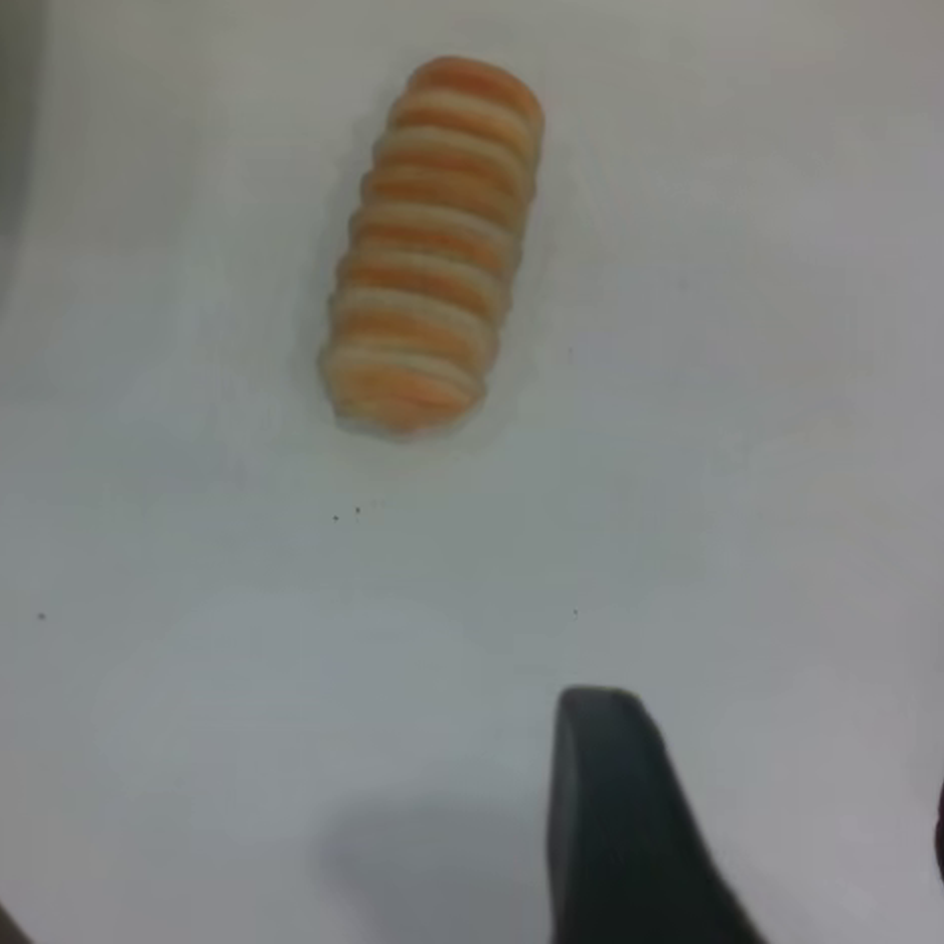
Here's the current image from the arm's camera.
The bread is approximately 6.3 centimetres in width.
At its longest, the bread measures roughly 14.2 centimetres.
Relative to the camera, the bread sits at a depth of 42.9 centimetres.
